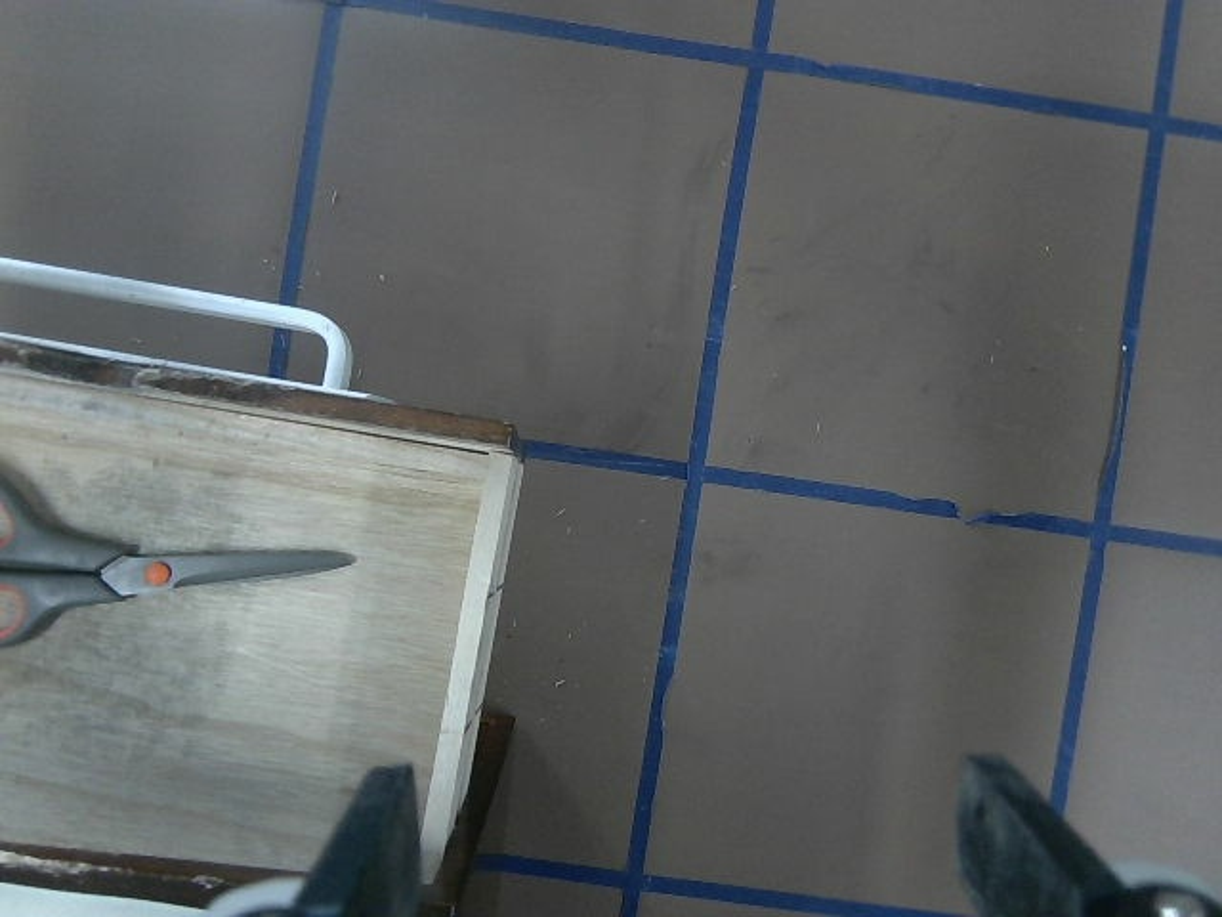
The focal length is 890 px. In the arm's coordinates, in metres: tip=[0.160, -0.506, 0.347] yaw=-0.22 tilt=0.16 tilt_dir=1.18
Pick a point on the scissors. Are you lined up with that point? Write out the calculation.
Scissors: at (58, 568)
Where the gripper would land: (626, 592)
Offset right in the picture ≈ -0.244 m
Offset up in the picture ≈ 0.028 m
Picture right, in the arm's axes = (cos(yaw), sin(yaw)) = (cos(-0.22), sin(-0.22)) = (0.976, -0.218)
Picture up, in the arm's axes = (-sin(yaw), cos(yaw)) = (0.218, 0.976)
Move = offset right · picture right + offset up · picture up = -0.244 · (0.976, -0.218) + 0.028 · (0.218, 0.976) = (-0.232, 0.081) m
Goal = tip + move = (0.160, -0.506) + (-0.232, 0.081) = (-0.072, -0.425) m
Length of the move = √((-0.232)² + 0.081²) = 0.246 m
Lined up (within 0.02 m)? 0.246 ≥ 0.02, so no
